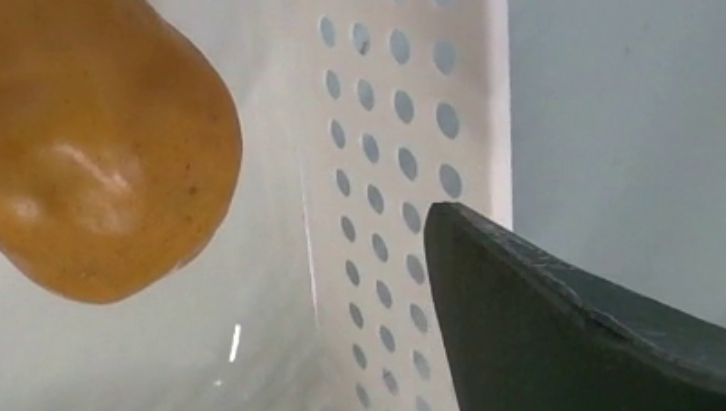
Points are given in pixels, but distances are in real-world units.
- the spot at pixel (685, 9) to the spot at pixel (544, 162) dist: 0.08 m
- distant one of the spot at pixel (232, 0), the spot at pixel (384, 388): the spot at pixel (384, 388)
- the spot at pixel (725, 13) or the spot at pixel (388, 8) in front: the spot at pixel (388, 8)
- the spot at pixel (685, 9) observed depth: 0.32 m
- depth difference (the spot at pixel (544, 162) farther than the spot at pixel (47, 53)): 0.16 m
